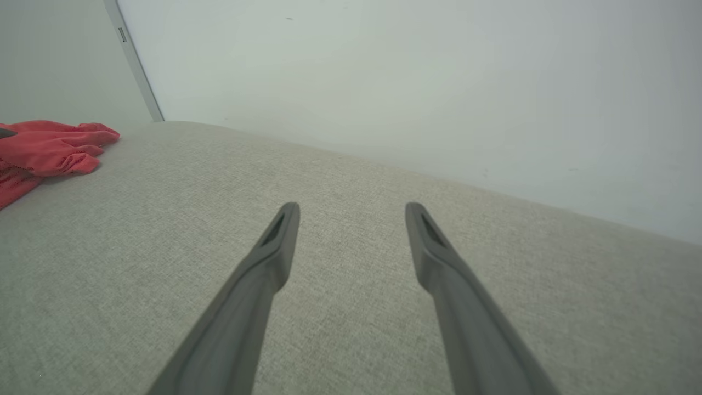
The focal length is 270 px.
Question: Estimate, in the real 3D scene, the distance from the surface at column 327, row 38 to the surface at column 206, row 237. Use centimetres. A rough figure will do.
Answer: Around 40 centimetres

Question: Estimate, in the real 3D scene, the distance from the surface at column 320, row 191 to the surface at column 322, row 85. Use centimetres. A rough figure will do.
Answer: Around 31 centimetres

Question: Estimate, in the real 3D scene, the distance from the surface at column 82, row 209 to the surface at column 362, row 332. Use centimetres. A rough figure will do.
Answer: Around 31 centimetres

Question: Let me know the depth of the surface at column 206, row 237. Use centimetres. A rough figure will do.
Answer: Around 22 centimetres

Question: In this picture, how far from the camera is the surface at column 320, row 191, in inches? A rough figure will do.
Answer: Around 11 inches

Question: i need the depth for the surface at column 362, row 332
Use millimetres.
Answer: Around 156 millimetres

